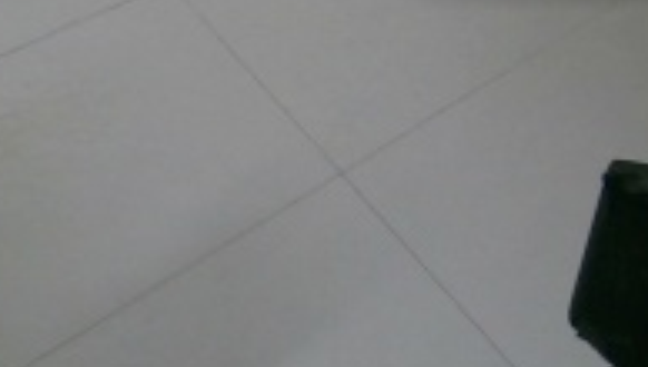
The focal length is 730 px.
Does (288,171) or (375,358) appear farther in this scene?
(288,171)

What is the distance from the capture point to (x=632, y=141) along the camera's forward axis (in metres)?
0.27

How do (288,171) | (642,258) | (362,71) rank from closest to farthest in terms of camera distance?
(642,258)
(288,171)
(362,71)

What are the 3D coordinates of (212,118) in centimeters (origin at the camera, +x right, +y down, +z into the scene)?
(-3.6, -2.0, 22.9)

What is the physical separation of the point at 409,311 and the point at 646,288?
0.12 meters

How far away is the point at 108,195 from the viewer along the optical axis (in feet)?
0.67

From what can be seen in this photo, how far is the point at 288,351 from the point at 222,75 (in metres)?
0.10

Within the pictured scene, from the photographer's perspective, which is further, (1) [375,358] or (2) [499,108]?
(2) [499,108]

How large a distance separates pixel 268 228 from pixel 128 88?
0.211ft

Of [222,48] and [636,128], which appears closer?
[222,48]

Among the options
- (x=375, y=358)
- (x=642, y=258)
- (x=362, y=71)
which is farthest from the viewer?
(x=362, y=71)

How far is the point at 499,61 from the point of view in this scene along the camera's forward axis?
0.28m

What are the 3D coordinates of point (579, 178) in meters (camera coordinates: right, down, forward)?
(0.080, -0.001, 0.256)

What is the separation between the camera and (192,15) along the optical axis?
25.0 cm

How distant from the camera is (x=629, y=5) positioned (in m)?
0.31

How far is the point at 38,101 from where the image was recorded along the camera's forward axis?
0.704 ft

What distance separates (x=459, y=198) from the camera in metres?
0.24

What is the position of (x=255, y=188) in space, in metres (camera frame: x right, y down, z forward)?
(-0.021, 0.002, 0.219)

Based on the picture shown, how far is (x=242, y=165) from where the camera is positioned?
223 millimetres

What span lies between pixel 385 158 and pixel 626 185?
0.478 ft

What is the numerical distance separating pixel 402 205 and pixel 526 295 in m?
0.04

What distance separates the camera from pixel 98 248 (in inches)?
7.66

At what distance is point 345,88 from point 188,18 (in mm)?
58
